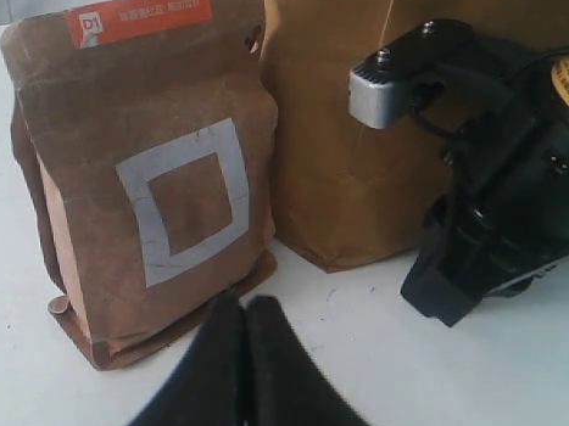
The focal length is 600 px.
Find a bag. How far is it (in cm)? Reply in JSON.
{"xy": [145, 119], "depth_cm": 24.8}
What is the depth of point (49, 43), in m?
0.213
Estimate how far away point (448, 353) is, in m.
0.302
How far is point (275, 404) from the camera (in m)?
0.078
